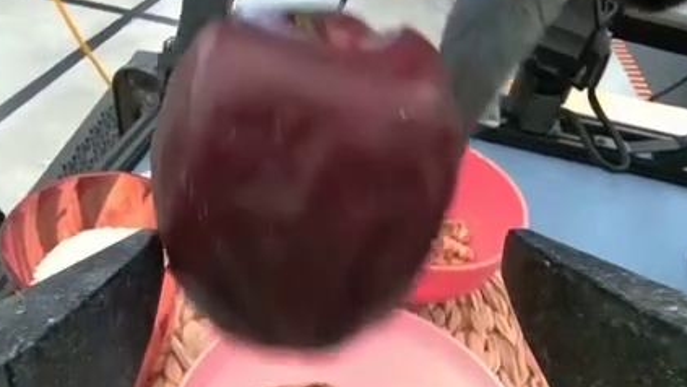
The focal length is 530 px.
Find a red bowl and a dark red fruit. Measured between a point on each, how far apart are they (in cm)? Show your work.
Red bowl: at (488, 205), depth ≈ 39.1 cm
Dark red fruit: at (311, 140), depth ≈ 9.0 cm
Difference in the image plane ≈ 14.7 cm
Depth difference = 39.1 − 9.0 = 30.1 cm
Distance = √(difference in the image plane² + depth difference²) = √(14.7² + 30.1²) = 33.5 cm
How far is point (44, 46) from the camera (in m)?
2.33
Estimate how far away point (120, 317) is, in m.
0.09
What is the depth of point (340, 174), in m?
0.09
